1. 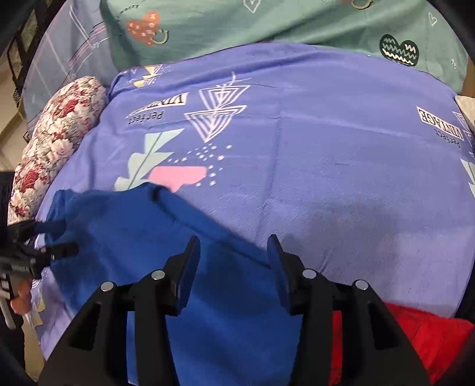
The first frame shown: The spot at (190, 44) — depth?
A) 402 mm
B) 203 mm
A)

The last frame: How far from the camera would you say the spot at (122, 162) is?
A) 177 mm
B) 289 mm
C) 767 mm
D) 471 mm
B)

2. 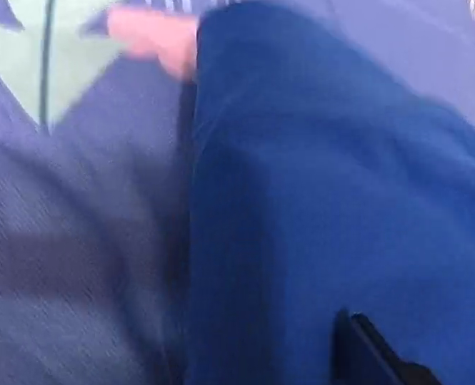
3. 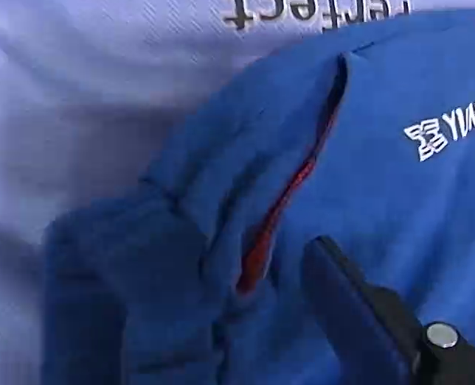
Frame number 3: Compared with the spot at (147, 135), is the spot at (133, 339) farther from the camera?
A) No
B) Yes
A)

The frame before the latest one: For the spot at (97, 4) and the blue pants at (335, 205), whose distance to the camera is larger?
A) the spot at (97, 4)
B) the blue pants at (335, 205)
A)

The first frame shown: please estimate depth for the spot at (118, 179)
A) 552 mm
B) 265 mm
B)

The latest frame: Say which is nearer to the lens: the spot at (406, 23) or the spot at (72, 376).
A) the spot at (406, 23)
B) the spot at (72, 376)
B)

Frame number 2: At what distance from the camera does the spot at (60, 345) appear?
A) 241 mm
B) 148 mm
B)

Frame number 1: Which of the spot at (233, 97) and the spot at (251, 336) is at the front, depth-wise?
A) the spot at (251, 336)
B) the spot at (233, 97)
A)

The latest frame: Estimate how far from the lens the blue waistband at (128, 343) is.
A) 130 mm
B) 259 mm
A)

